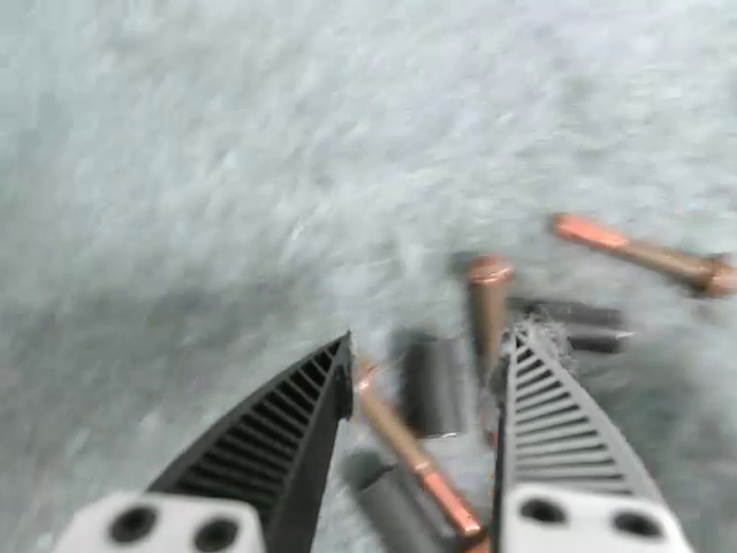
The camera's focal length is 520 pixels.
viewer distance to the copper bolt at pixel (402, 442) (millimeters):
183
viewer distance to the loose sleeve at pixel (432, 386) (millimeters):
185
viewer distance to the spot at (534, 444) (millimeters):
82
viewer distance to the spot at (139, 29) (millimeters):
236
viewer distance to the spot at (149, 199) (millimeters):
212
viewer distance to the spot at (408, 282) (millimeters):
209
